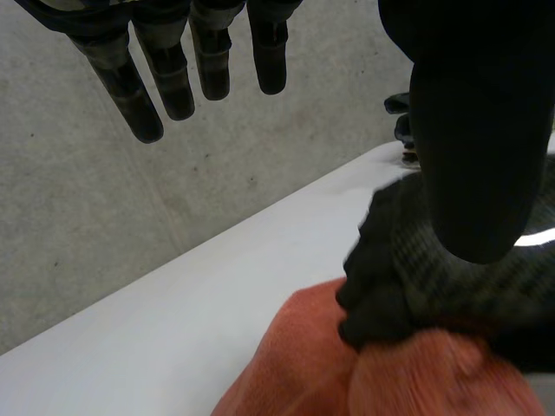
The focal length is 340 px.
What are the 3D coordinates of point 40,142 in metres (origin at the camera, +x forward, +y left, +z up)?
(0.583, 0.411, 0.118)

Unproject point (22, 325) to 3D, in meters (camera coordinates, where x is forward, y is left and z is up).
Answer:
(0.595, 0.450, -0.202)

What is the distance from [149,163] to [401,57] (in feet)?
2.59

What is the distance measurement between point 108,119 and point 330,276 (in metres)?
0.50

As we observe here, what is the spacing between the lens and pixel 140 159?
0.67 m

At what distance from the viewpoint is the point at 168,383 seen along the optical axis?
349 millimetres

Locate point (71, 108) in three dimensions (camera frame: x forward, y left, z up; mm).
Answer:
(601, 368, 182)

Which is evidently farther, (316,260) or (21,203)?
(21,203)

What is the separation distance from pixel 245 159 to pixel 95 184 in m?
0.31

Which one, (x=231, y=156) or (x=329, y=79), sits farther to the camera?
(x=329, y=79)

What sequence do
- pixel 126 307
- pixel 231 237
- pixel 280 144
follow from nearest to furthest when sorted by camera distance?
pixel 126 307 < pixel 231 237 < pixel 280 144

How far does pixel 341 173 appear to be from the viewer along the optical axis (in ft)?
2.82

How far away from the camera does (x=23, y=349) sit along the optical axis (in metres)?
0.57

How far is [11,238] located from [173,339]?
1.237 ft

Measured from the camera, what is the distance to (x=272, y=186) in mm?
826

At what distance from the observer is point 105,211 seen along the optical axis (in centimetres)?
64.5

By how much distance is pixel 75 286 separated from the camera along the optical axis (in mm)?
630

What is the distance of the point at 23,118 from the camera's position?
0.57 m

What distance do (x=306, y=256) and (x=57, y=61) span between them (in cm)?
54.1

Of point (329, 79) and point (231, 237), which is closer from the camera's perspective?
point (231, 237)

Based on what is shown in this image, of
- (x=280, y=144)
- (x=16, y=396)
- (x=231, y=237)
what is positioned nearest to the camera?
(x=16, y=396)

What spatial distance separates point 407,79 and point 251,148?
0.57 metres

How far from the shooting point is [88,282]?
25.22 inches
